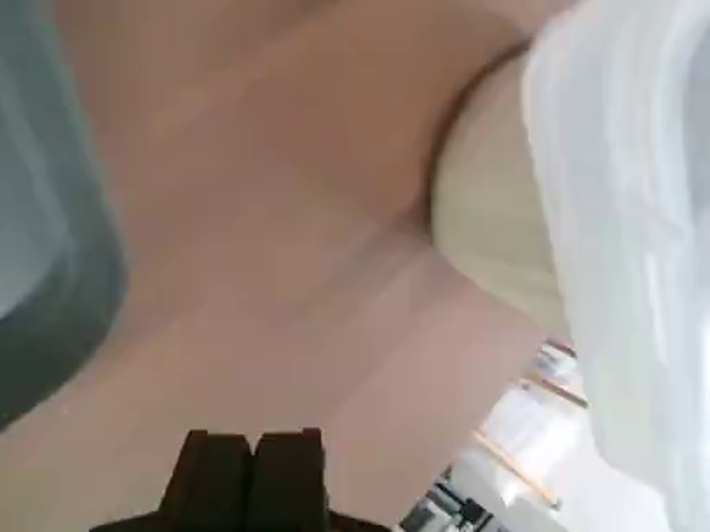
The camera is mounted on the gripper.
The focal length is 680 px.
the spot at pixel 487,297 further from lens than the spot at pixel 367,416 yes
distance from the spot at pixel 367,416 to the spot at pixel 379,25, in centimetres? Leave out the unit. 26.8
What depth would a depth sensor at the camera report for the spot at pixel 379,25, in centimetres? Leave out the unit. 25.0
Find the distance between the spot at pixel 56,152 and the camera. (Unit: centimetres) Leave out the unit. 16.6
